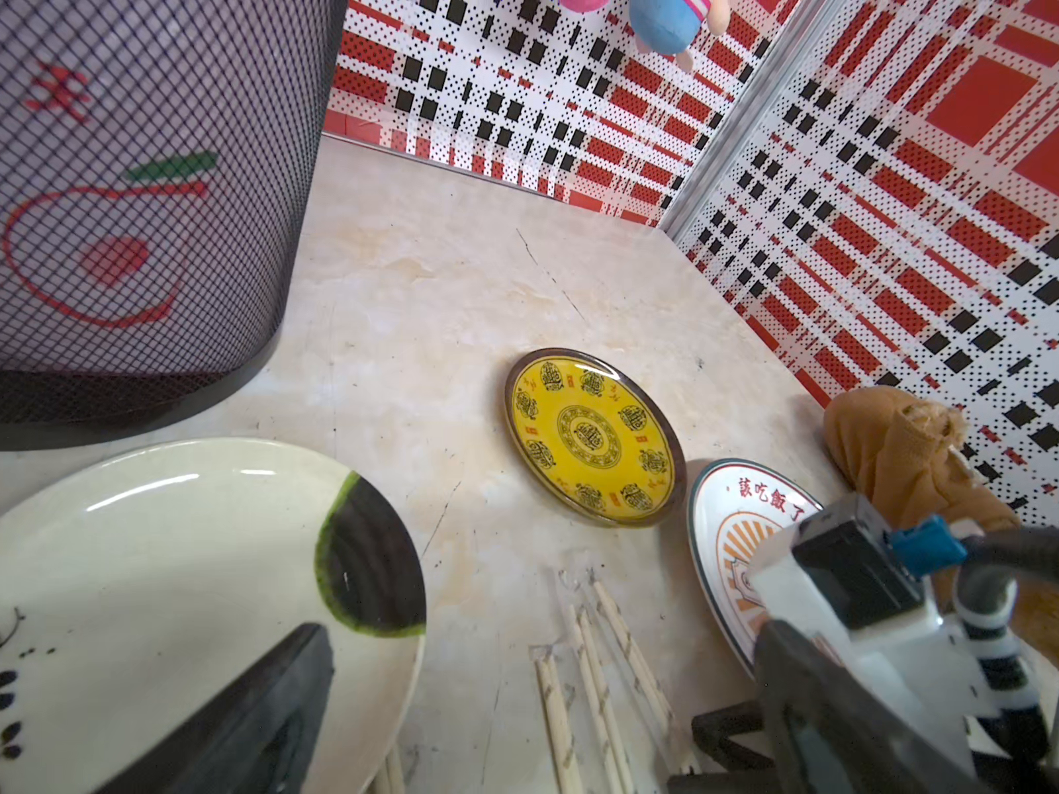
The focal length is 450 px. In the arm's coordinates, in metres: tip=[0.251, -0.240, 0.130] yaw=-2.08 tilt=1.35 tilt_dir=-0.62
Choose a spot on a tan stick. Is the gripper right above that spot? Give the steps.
Tan stick: at (579, 635)
Where the gripper would land: (402, 770)
Gap right in the image ≈ 0.080 m
Gap up in the image ≈ 0.060 m
Image right, in the arm's axes = (cos(yaw), sin(yaw)) = (cos(-2.08), sin(-2.08)) = (-0.487, -0.873)
Image up, in the arm's axes = (-sin(yaw), cos(yaw)) = (0.873, -0.487)
Move = gap right × image right + gap up × image up = 0.080 × (-0.487, -0.873) + 0.060 × (0.873, -0.487) = (0.013, -0.099) m
New position = tip + move = (0.251, -0.240) + (0.013, -0.099) = (0.264, -0.339) m
Length of the move = √(0.013² + (-0.099)²) = 0.100 m
Lined up (within 0.02 m)? 0.100 ≥ 0.02, so no
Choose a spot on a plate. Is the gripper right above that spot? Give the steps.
Plate: at (596, 442)
Where the gripper would land: (402, 770)
Gap right in the image ≈ 0.102 m
Gap up in the image ≈ 0.191 m
Image right, in the arm's axes = (cos(yaw), sin(yaw)) = (cos(-2.08), sin(-2.08)) = (-0.487, -0.873)
Image up, in the arm's axes = (-sin(yaw), cos(yaw)) = (0.873, -0.487)
Move = gap right × image right + gap up × image up = 0.102 × (-0.487, -0.873) + 0.191 × (0.873, -0.487) = (0.117, -0.182) m
New position = tip + move = (0.251, -0.240) + (0.117, -0.182) = (0.368, -0.422) m
Length of the move = √(0.117² + (-0.182)²) = 0.216 m
Lined up (within 0.02 m)? 0.216 ≥ 0.02, so no
